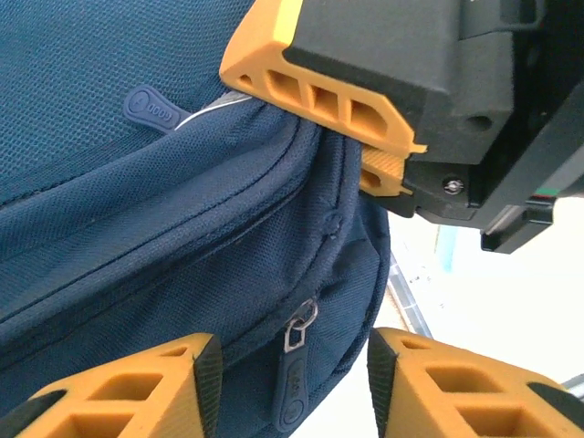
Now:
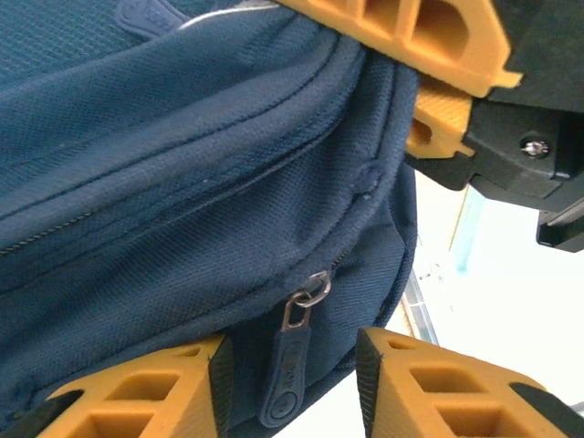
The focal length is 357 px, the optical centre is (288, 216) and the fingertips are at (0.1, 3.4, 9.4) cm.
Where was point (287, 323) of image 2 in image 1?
[288, 346]
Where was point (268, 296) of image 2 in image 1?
[269, 326]
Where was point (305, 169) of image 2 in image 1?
[285, 218]
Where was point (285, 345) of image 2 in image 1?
[288, 363]
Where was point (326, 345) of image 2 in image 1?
[322, 354]
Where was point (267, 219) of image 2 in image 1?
[261, 262]
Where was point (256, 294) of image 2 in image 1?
[259, 327]
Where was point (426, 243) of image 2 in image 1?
[411, 248]
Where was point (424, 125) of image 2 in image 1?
[373, 174]
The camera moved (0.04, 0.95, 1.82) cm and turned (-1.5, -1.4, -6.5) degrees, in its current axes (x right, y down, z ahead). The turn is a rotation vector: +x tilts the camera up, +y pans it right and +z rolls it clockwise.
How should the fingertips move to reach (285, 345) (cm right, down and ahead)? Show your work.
In image 1: (288, 363)
Lens distortion: small
Without the rotation = (288, 363) rotated by (1.5, 1.4, 6.5) degrees = (281, 352)
Shift in y = 352 - 345 = 7 px, too small to triangulate
Depth: about 8.9 cm
Right of the camera = (x - centre x) * depth / focal length = (285 - 288) * 8.9 / 357 = -0.1 cm
Down from the camera = (y - centre y) * depth / focal length = (345 - 216) * 8.9 / 357 = 3.2 cm
Offset = (right, down, depth) - fingertips = (-0.1, 3.2, 8.9) - (0.1, 3.4, 9.4) = (-0.2, -0.2, -0.5) cm
Is that point where the fingertips would close? yes
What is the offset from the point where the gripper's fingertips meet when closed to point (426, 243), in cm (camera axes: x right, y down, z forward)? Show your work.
In image 1: (411, 248)
Lens distortion: small, but there's too little parallax to triangulate reliably
Depth: about 25.1 cm
Right of the camera = (x - centre x) * depth / focal length = (426 - 288) * 25.1 / 357 = 9.7 cm
Down from the camera = (y - centre y) * depth / focal length = (243 - 216) * 25.1 / 357 = 1.9 cm
Offset = (right, down, depth) - fingertips = (9.7, 1.9, 25.1) - (0.1, 3.4, 9.4) = (9.6, -1.5, 15.7) cm
Is that point where the fingertips would close? no
